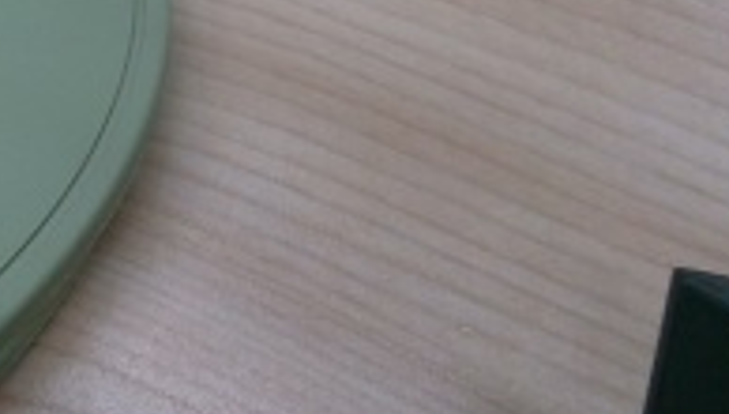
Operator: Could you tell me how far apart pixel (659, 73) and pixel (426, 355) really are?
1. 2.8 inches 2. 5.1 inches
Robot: 1
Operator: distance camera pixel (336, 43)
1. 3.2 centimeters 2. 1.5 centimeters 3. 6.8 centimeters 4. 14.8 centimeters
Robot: 4
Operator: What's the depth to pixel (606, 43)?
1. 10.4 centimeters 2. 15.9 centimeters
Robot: 2
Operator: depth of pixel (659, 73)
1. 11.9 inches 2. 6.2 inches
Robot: 2
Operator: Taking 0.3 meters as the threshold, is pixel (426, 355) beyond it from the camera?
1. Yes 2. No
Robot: 2
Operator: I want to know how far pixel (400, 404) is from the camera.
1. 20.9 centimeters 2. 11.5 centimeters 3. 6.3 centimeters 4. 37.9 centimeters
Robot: 2
